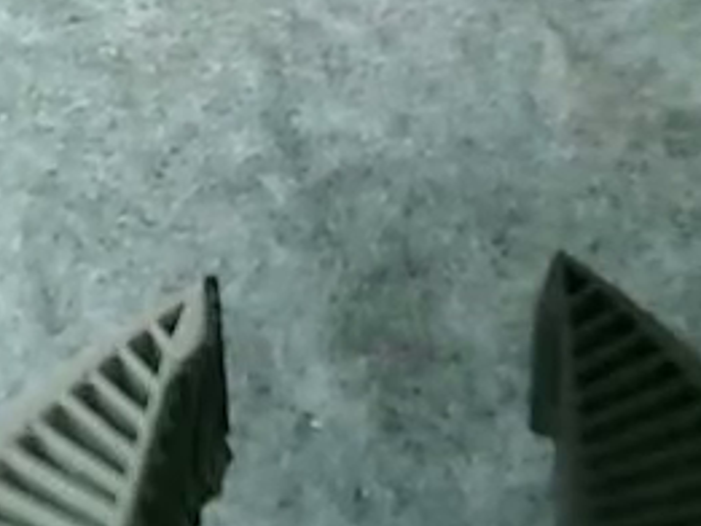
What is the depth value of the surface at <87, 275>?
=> 142 mm.
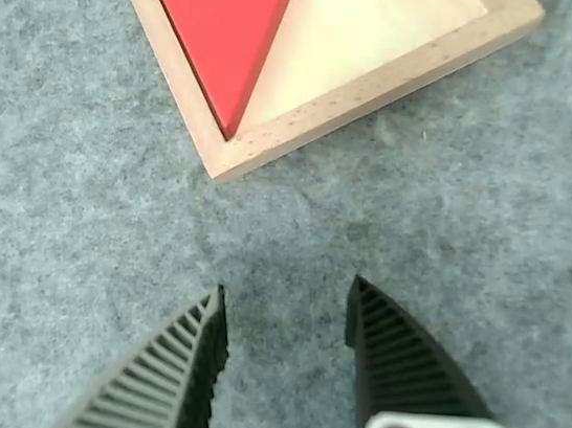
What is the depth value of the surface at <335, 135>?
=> 143 mm.
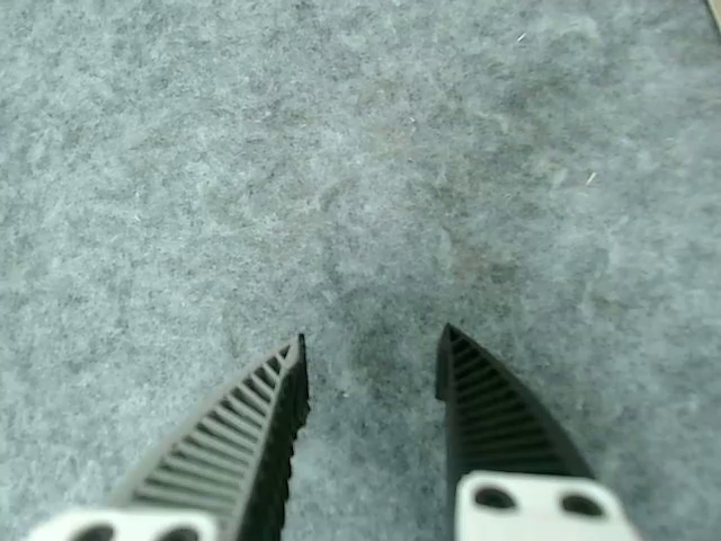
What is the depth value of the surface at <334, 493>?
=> 127 mm.
